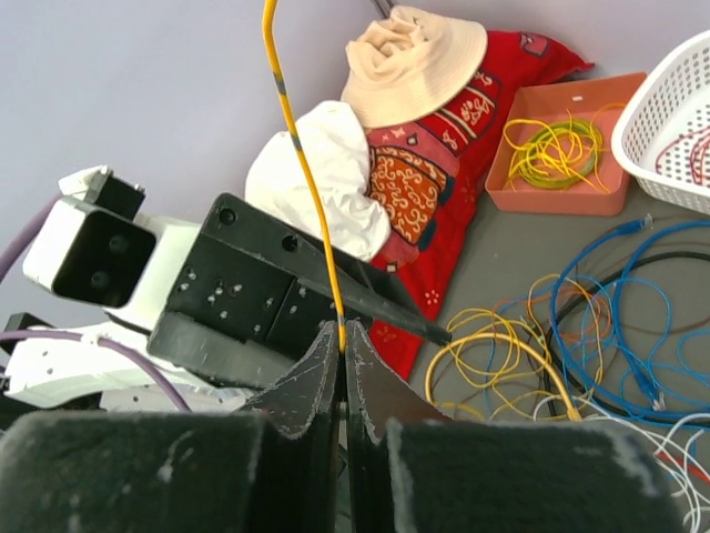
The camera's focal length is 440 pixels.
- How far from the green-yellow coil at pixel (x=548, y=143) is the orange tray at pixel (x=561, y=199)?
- About 13.2 cm, straight-line.
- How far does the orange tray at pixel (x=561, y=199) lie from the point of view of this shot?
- 60.8 cm.
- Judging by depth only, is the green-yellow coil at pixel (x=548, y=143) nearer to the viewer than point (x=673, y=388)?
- No
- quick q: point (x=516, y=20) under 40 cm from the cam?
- No
